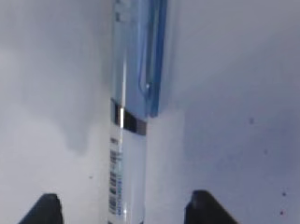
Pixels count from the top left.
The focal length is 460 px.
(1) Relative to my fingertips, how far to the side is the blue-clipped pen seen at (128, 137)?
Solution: right 0.3 cm
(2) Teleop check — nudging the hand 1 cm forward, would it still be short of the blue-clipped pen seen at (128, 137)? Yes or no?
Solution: yes
